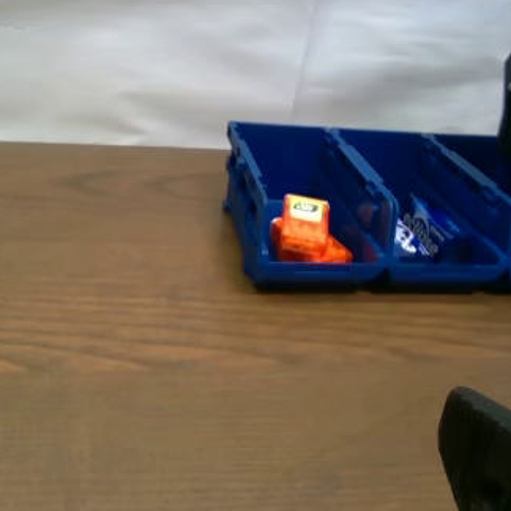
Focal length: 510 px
Q: Give me the depth of the orange box near [308, 212].
A: 40.6 centimeters
Q: How broad is the orange box near [308, 212]?
A: 3.4 centimeters
